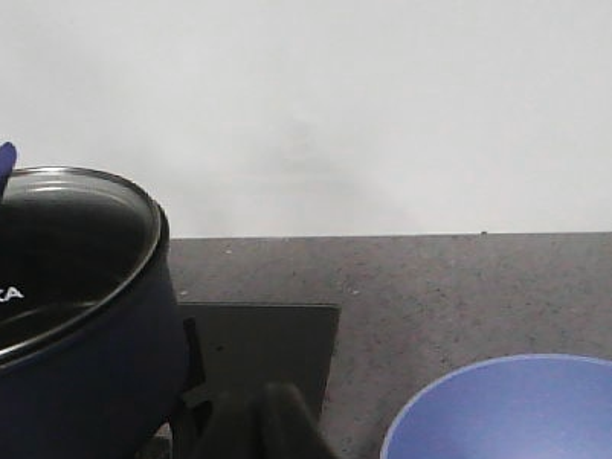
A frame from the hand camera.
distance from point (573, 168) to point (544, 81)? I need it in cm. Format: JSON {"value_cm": 7.4}
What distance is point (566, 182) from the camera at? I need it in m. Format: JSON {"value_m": 0.582}
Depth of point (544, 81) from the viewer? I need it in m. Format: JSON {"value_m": 0.545}
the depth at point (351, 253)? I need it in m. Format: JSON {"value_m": 0.600}
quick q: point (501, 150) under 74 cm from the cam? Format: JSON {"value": true}
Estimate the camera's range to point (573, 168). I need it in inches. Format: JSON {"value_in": 22.7}
